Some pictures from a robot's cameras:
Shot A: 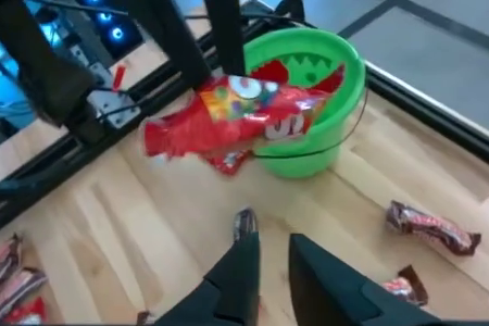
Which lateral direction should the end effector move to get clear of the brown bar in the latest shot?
left
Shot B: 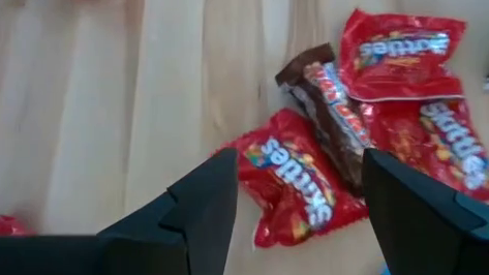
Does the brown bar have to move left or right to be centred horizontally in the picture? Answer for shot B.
left
